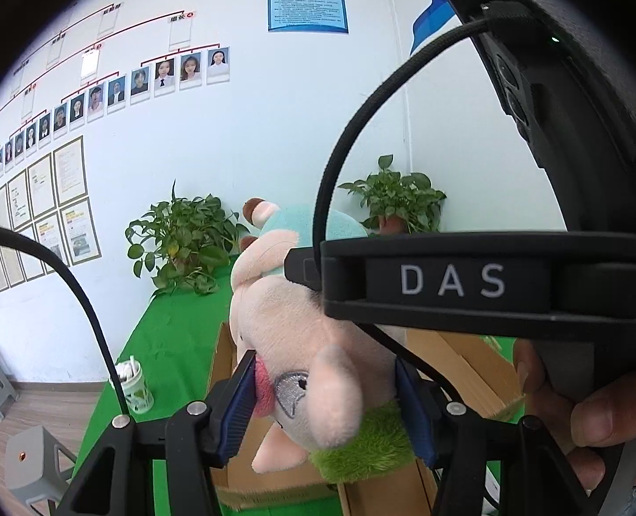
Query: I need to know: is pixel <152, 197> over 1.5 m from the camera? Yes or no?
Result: no
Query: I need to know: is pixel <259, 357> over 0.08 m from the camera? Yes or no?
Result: yes
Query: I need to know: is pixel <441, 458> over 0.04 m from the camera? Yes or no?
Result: yes
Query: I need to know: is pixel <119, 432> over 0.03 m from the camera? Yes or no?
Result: yes
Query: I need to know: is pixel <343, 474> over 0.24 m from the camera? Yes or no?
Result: no
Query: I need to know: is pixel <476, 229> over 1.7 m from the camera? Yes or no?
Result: no
